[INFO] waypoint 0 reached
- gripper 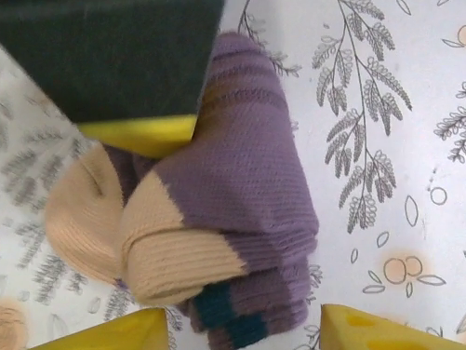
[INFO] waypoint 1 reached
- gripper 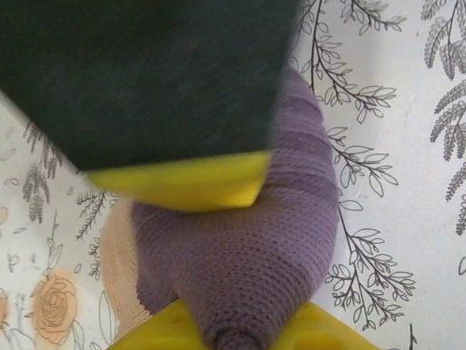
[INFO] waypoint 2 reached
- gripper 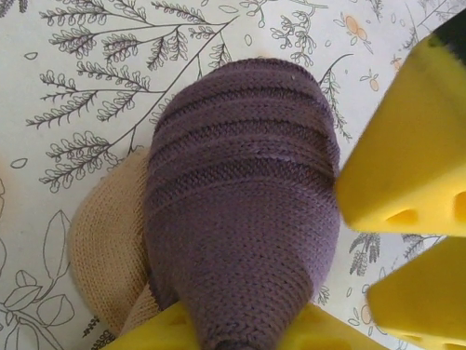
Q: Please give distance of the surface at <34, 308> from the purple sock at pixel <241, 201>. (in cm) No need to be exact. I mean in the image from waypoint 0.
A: approx. 12 cm
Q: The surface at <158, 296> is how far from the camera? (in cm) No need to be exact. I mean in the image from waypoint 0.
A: approx. 9 cm
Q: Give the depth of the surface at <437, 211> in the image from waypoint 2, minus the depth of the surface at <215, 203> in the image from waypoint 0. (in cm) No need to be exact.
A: -3 cm
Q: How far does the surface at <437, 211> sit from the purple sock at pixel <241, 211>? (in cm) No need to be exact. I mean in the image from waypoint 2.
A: approx. 4 cm
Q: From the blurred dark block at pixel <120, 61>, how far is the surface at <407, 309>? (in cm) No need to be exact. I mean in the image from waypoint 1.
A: approx. 10 cm
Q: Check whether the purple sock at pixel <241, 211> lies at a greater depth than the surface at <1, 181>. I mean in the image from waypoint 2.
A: no
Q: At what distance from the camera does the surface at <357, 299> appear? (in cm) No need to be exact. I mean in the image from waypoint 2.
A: approx. 17 cm
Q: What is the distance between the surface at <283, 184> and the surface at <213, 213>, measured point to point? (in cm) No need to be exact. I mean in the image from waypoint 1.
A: approx. 2 cm
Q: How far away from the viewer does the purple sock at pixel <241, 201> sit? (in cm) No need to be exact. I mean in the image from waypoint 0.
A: approx. 10 cm
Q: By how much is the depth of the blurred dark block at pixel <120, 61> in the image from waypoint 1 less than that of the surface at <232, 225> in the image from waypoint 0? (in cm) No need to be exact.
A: 4 cm
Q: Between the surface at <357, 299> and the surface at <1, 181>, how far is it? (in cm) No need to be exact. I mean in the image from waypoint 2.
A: approx. 15 cm
